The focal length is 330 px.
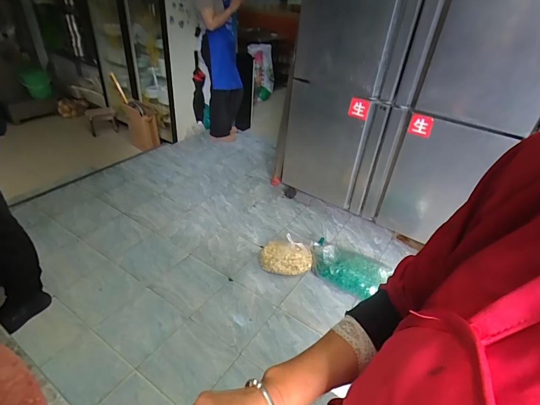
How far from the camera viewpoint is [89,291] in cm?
156.9

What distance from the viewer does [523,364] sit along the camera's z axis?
152mm

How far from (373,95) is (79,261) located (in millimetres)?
1782

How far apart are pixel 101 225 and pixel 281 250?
105.0 centimetres

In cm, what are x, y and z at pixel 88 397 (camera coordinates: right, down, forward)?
(-65.3, 69.9, 117.5)

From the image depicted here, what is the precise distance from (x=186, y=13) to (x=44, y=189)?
1.618m

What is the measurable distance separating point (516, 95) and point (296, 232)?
1.265 m

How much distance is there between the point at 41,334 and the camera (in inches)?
52.41

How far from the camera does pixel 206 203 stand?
2179 mm

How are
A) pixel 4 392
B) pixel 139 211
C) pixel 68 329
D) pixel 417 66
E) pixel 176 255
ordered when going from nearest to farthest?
1. pixel 4 392
2. pixel 68 329
3. pixel 417 66
4. pixel 176 255
5. pixel 139 211

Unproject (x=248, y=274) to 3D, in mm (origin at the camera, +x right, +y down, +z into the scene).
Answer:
(-113, 383, 1741)

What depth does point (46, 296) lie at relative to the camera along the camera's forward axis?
1481mm

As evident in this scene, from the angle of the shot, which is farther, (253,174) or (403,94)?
(253,174)

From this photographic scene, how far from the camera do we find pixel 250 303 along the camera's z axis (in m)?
1.587

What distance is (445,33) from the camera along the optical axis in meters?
1.433

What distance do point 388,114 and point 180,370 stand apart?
1.525 m

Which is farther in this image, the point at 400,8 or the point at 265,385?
the point at 400,8

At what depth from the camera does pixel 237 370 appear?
1.348 meters

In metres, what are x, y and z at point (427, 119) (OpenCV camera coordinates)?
(0.775, -0.410, 1.608)

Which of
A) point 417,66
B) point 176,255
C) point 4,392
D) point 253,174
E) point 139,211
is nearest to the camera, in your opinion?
point 4,392

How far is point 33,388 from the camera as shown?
0.449m

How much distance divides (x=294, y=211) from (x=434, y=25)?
1264 millimetres
